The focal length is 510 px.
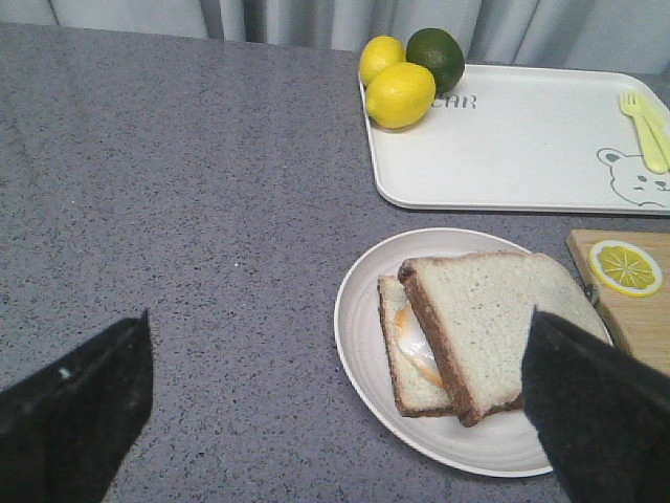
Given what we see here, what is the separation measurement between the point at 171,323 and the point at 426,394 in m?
0.188

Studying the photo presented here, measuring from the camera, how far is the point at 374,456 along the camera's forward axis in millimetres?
325

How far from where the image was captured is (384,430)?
1.106 ft

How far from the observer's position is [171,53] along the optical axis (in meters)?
0.640

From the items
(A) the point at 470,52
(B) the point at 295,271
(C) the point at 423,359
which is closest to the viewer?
(C) the point at 423,359

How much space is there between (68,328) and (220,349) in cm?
10.9

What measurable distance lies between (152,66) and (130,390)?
0.598m

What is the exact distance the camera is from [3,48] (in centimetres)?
61.6

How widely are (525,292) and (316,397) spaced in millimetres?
164

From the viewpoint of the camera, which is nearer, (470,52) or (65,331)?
(65,331)

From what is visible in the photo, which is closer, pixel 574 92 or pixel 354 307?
pixel 354 307

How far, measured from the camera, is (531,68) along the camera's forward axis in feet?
2.211

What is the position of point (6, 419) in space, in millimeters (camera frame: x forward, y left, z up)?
(67, 43, -25)

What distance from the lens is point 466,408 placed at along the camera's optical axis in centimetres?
30.4

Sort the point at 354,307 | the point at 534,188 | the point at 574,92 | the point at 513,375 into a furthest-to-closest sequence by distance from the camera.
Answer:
the point at 574,92, the point at 534,188, the point at 354,307, the point at 513,375

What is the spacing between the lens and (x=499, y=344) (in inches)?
13.18

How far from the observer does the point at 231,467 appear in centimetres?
31.1

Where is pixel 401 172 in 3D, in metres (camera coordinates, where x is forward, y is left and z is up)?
(0.517, -0.066, 0.056)

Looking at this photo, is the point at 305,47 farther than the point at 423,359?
Yes

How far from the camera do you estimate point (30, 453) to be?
0.227 feet

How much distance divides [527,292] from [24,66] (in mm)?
589

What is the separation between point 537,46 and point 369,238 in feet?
1.428

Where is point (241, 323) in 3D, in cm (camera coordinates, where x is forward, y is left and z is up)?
(38.2, 7.0, -7.1)
